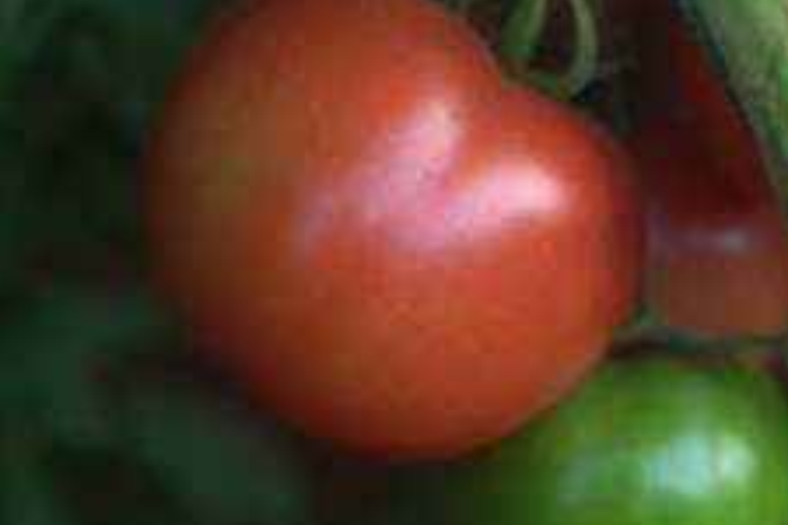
Q1. Would you mind estimating how wide the ripe red tomato at <383, 218> is?
A1. 6.9 cm

